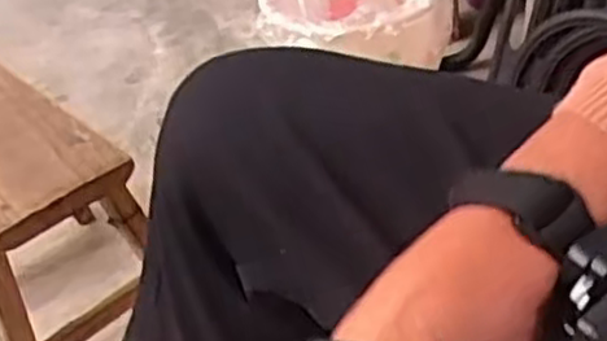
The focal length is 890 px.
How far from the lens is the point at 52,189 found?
0.776m

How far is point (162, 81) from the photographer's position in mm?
1333

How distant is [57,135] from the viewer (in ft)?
2.745

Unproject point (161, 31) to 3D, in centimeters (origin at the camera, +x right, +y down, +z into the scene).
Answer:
(-22.1, -21.8, 142.7)

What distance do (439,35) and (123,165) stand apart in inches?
15.99

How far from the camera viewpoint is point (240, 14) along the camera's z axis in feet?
4.727

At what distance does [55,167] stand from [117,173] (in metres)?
0.061

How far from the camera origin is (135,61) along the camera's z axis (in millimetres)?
1383

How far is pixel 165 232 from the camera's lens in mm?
528

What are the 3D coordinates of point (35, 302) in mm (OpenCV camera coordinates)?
(-309, 153, 1060)

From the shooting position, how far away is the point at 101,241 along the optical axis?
112.6 centimetres

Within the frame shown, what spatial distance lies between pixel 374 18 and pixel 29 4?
81.6cm

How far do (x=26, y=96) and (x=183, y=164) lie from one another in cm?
46.1

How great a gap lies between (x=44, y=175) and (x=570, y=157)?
0.573m

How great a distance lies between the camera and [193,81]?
0.509 meters

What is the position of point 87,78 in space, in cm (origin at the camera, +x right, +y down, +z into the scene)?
(-31.7, -13.6, 135.0)

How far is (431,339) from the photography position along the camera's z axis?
283mm
